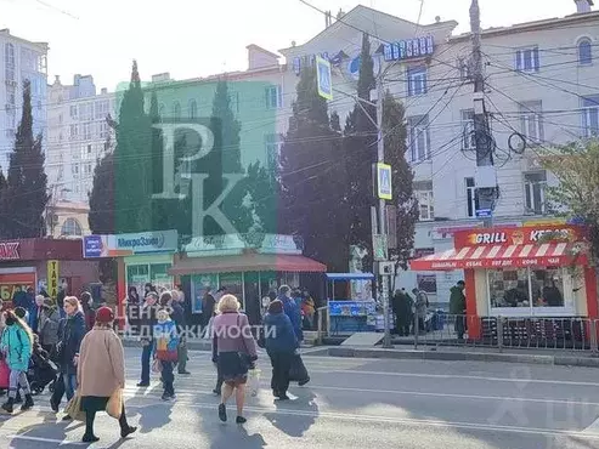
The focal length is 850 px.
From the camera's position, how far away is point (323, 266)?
3172 centimetres

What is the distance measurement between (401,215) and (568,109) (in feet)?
32.7

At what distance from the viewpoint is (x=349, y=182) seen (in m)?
38.0

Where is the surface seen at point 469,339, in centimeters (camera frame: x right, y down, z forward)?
(441, 301, 2310)

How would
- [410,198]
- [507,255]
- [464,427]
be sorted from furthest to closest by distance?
[410,198]
[507,255]
[464,427]

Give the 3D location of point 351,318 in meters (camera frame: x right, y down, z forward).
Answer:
(1.54, 2.82, 25.97)

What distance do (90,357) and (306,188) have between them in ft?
97.0

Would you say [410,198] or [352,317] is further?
[410,198]

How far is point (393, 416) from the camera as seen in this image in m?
11.2

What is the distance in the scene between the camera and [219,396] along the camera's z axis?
1317cm

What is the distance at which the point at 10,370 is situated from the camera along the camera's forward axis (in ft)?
37.8

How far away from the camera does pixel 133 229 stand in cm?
4030

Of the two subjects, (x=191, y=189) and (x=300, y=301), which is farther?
(x=191, y=189)

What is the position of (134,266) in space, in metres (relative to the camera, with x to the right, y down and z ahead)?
(-6.34, 1.62, 32.27)

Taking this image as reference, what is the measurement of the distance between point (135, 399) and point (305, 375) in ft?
9.32

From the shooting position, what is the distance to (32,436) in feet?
31.8

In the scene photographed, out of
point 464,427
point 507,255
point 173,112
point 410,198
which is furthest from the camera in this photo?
point 173,112

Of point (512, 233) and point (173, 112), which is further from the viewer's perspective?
point (173, 112)

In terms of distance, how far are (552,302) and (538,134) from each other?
20.4 m

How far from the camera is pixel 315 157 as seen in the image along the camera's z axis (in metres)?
38.7

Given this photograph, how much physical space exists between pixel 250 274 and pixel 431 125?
18.2 m

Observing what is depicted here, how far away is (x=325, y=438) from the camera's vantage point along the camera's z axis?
964cm

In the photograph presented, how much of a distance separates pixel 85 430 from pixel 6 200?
3898 cm
